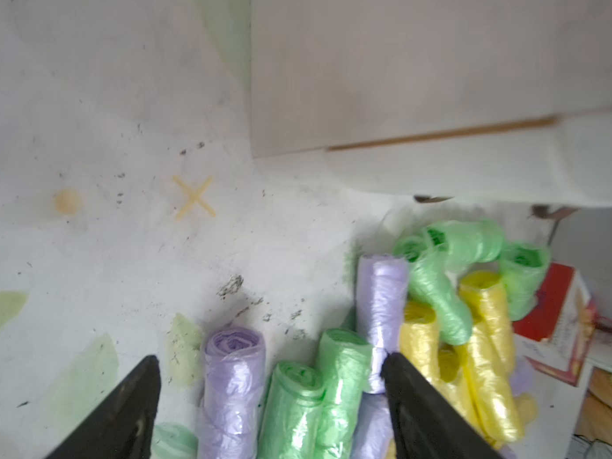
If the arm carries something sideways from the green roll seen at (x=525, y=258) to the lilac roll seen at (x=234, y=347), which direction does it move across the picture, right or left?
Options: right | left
left
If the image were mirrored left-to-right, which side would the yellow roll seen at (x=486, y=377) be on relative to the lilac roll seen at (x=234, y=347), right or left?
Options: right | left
left
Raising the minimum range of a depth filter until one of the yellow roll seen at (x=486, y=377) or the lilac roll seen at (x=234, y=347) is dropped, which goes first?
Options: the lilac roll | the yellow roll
the lilac roll
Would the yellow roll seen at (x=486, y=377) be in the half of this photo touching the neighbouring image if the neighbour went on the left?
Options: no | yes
no
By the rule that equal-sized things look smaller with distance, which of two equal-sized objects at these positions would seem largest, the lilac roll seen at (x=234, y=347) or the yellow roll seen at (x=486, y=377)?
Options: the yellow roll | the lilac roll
the lilac roll
